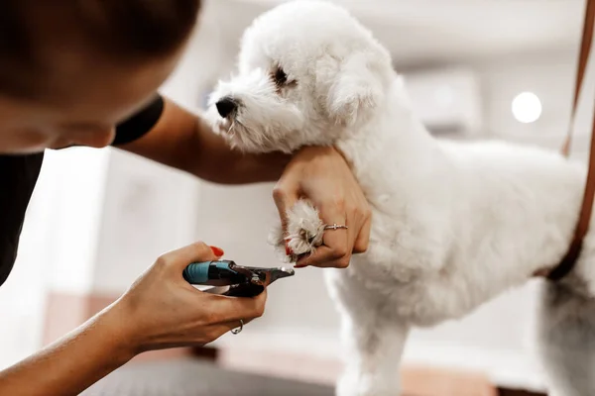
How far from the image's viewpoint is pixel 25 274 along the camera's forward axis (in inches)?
66.9

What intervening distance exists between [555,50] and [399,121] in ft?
5.95

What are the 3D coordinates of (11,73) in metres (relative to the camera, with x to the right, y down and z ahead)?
(-0.16, -0.07, 0.30)

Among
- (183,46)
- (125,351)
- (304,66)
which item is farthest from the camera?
(304,66)

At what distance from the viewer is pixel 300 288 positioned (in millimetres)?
2479

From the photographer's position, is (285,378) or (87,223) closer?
(285,378)

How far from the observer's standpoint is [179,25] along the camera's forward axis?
32cm

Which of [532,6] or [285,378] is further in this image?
[532,6]

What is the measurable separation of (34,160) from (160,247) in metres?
1.53

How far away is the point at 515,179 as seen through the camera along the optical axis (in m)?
0.72

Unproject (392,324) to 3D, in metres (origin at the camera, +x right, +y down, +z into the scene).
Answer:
(0.12, 0.16, 0.68)

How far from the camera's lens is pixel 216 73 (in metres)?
2.31

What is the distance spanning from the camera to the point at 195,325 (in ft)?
1.68

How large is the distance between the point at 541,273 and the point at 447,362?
1.35 meters

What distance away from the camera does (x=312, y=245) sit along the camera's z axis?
53 cm

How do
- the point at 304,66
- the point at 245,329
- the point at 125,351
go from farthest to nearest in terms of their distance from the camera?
the point at 245,329 → the point at 304,66 → the point at 125,351

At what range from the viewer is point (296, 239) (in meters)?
0.53

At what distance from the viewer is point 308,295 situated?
246 cm

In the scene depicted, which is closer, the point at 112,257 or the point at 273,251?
the point at 273,251

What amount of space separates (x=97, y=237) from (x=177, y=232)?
390 mm

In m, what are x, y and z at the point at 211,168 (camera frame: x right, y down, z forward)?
(-0.12, -0.04, 0.76)

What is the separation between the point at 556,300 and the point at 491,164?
26 cm

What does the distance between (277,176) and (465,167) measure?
9.9 inches
